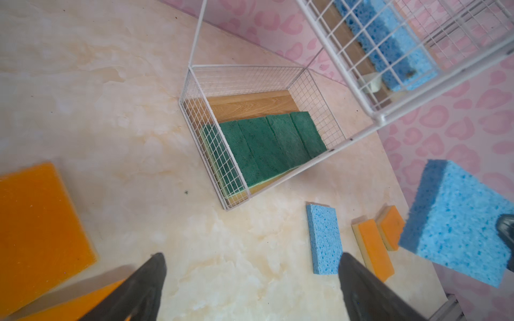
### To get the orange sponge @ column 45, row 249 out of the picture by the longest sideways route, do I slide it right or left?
Right

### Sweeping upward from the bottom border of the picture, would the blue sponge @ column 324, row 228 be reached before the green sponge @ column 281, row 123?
Yes

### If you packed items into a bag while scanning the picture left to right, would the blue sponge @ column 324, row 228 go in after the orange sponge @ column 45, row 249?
Yes

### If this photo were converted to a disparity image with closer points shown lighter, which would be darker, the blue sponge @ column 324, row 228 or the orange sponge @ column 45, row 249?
The blue sponge

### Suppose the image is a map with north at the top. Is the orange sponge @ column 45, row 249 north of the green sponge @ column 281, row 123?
No

